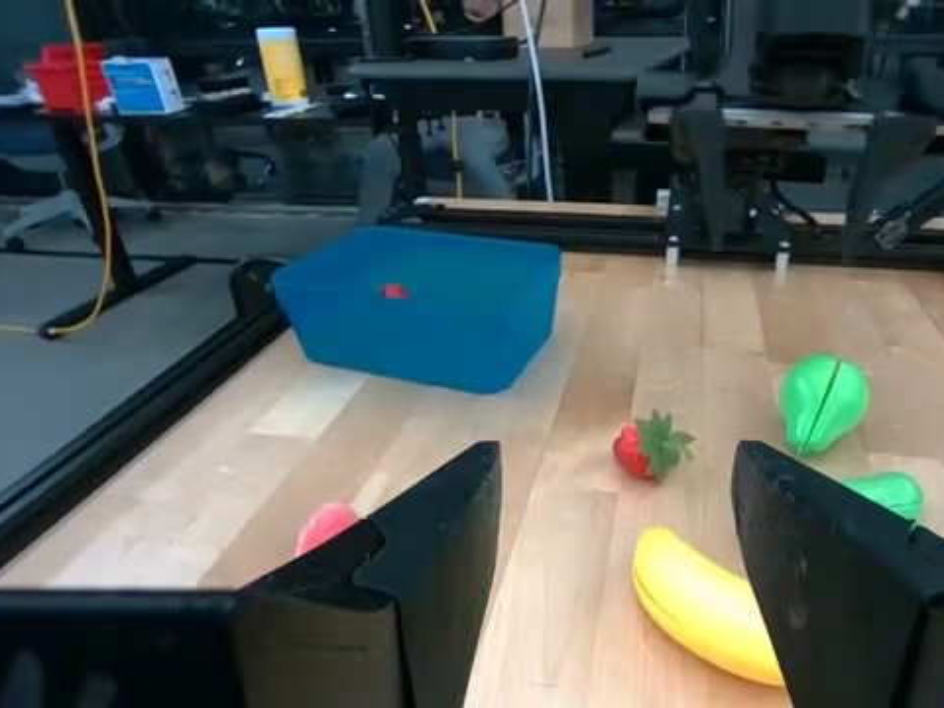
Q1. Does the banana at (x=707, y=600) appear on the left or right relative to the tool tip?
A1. right

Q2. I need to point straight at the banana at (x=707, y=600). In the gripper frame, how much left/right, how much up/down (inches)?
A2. 1.8 in to the right, 4.7 in down

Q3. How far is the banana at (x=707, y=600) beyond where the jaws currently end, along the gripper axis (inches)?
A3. about 4.2 in

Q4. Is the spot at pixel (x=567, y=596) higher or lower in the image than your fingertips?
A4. lower

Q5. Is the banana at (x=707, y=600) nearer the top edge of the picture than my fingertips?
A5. no

